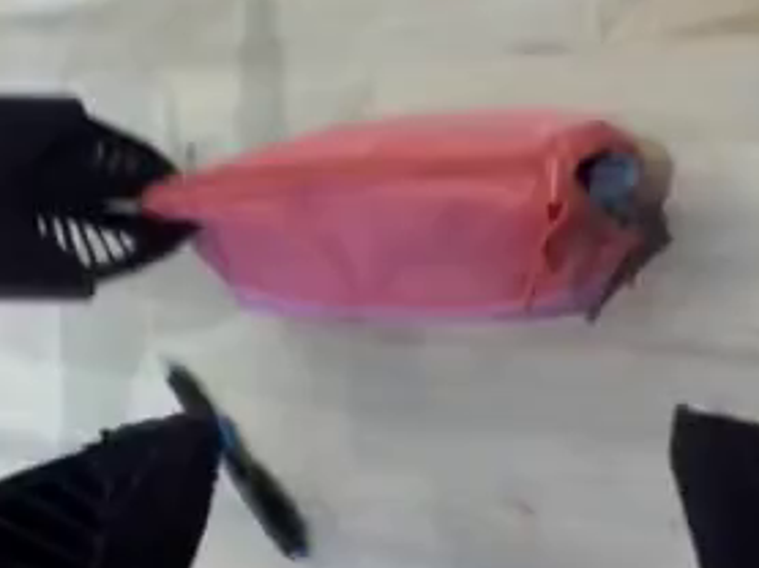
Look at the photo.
[request] Can you tell how far the bag located at <476, 217> is from the camera?
[reply] About 15 inches.
[request] In the real world, how long is the bag located at <476, 217>?
[reply] About 9 inches.
